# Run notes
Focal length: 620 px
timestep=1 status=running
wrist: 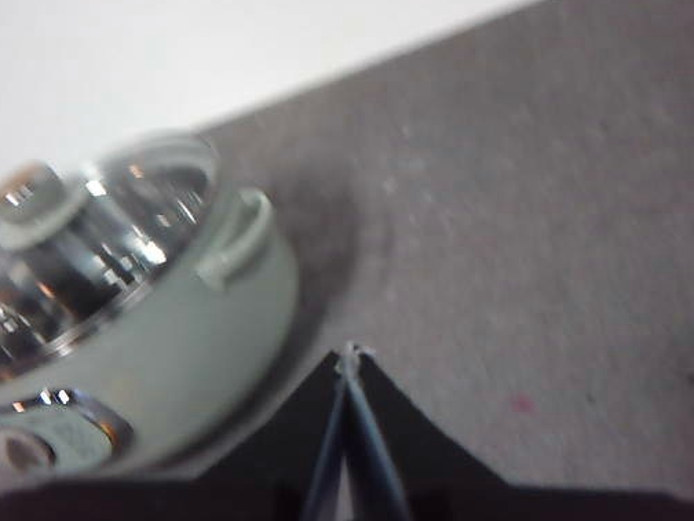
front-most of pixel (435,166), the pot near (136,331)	The pot near (136,331)
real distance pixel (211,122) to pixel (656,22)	0.541 meters
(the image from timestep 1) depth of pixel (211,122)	0.836 meters
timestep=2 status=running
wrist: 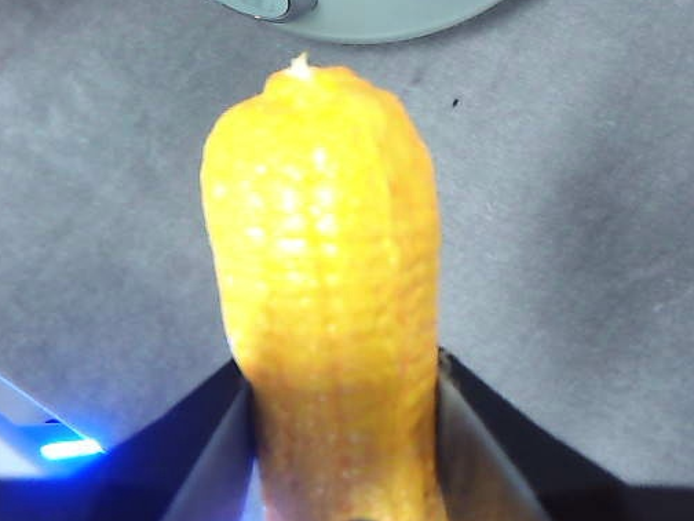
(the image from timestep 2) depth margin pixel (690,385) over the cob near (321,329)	0.204 meters
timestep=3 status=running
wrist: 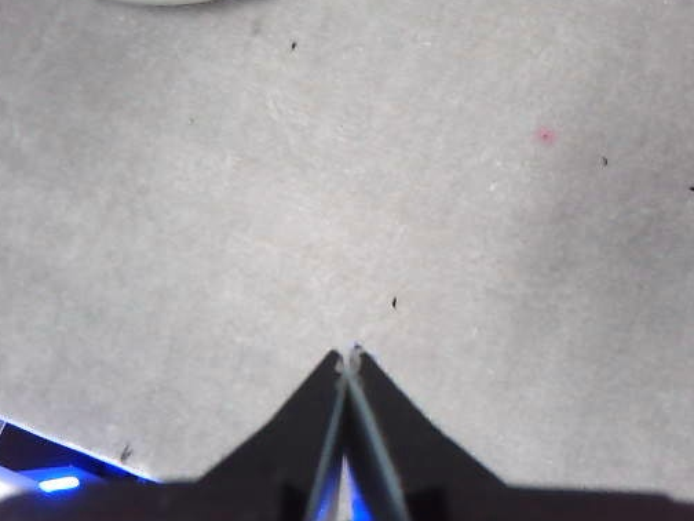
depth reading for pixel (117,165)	0.361 meters
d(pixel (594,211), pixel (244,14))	0.240 meters
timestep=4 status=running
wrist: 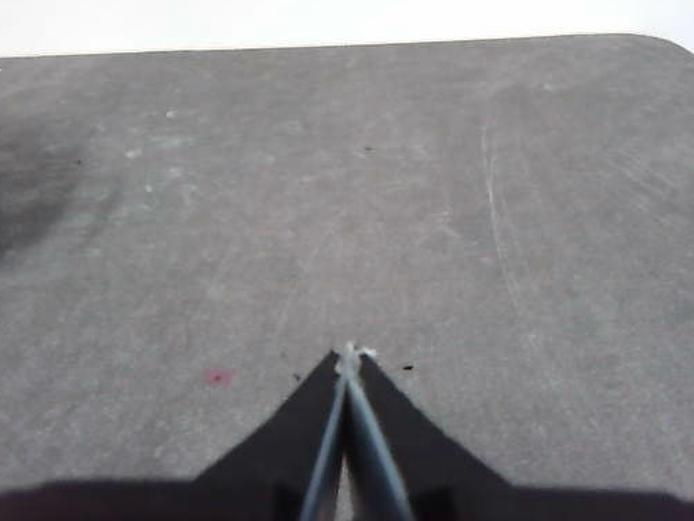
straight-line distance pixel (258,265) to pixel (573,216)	0.205 meters
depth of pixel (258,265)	0.366 meters
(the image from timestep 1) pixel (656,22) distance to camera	0.554 meters
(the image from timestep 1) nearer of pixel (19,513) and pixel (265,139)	Pixel (19,513)
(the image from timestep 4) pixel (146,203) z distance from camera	0.427 meters
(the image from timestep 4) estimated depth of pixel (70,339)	0.316 meters
